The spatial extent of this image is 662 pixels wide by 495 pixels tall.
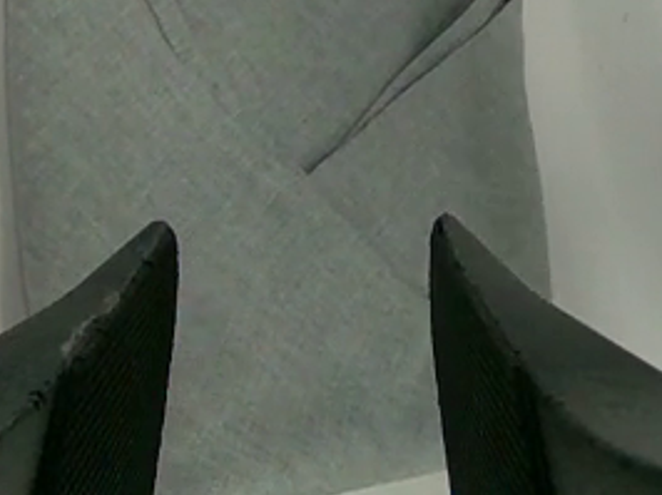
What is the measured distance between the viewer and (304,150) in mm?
378

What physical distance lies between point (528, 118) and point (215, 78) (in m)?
0.156

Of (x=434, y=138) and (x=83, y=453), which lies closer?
(x=83, y=453)

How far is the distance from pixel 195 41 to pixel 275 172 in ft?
0.188

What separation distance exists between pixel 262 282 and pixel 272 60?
0.285 ft

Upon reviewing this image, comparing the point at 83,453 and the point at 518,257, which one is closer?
the point at 83,453

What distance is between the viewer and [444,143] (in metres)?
0.415

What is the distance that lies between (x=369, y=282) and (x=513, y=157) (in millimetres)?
98

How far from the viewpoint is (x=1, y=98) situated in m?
0.309

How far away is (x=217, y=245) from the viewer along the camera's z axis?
34.7 cm

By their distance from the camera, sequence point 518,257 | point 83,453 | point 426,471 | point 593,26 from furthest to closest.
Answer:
point 593,26 > point 518,257 > point 426,471 > point 83,453

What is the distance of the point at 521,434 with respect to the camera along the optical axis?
3.45 inches

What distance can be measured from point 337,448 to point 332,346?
36mm

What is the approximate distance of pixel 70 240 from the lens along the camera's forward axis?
0.310 m

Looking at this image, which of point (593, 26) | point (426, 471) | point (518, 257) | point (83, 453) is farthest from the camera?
point (593, 26)

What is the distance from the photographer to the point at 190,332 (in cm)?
33.5

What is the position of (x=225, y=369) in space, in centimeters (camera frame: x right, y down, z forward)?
(-3.6, 4.1, 34.0)

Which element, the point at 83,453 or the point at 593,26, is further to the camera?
the point at 593,26

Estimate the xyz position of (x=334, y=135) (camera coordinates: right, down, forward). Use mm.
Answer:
(1, -45, 389)

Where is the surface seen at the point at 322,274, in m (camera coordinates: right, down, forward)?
(-0.004, 0.009, 0.370)

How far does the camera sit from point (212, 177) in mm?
350

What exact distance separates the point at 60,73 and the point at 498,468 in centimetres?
25.3

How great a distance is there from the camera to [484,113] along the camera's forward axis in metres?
0.424
